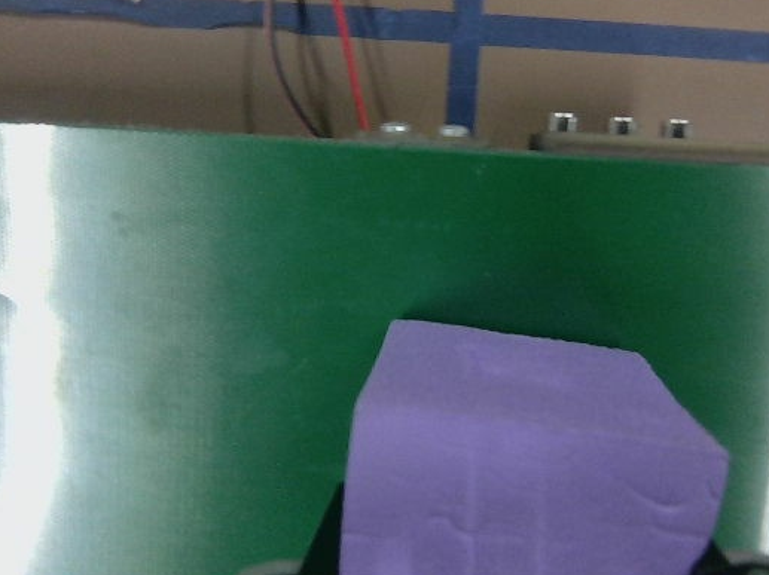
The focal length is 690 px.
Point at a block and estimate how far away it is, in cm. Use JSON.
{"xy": [524, 486], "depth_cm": 12.0}
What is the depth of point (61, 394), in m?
0.174
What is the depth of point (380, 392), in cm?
12.5
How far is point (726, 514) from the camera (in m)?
0.182
